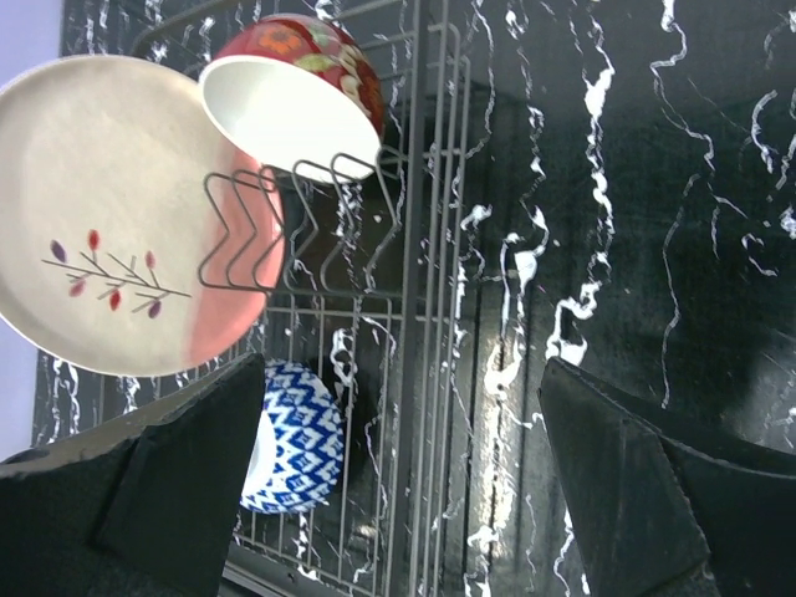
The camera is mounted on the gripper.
Which is the farther of the red-flowered cream bowl @ (291, 90) and the pale round plate @ (112, 143) from the gripper's fingertips?
the pale round plate

Is the pale round plate @ (112, 143) sitting left or right of the blue-and-white patterned bowl @ (296, 457) in the photo?
left

On the screen, to get to the blue-and-white patterned bowl @ (296, 457), which vertical direction does the rack @ (363, 304) need to take?
down

